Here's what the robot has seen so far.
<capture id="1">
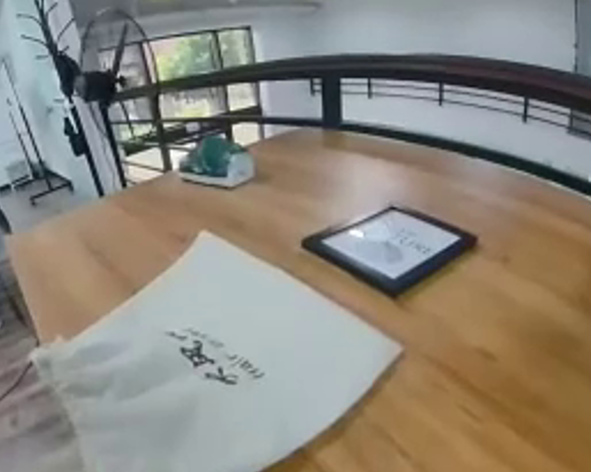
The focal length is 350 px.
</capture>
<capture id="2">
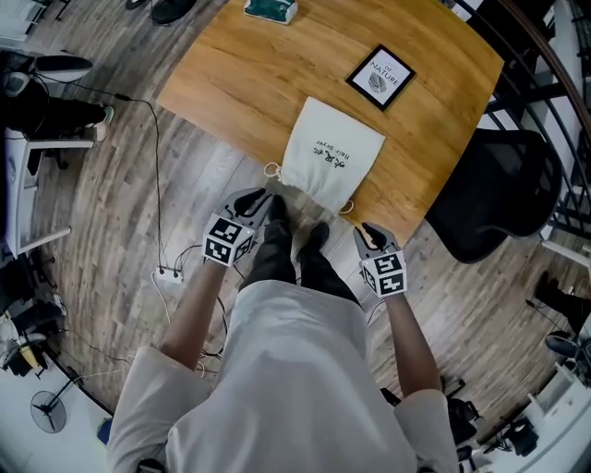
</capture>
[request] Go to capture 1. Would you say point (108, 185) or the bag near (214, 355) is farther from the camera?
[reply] point (108, 185)
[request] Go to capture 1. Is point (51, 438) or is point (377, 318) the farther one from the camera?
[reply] point (51, 438)
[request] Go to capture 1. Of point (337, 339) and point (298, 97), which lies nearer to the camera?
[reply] point (337, 339)
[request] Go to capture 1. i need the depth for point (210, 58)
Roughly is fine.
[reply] 6.70 m
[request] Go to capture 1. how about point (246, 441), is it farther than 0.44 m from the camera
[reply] no
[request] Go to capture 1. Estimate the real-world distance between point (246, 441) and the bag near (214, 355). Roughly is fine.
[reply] 0.09 m
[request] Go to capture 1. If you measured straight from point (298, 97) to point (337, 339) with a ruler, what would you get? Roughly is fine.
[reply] 7.89 m
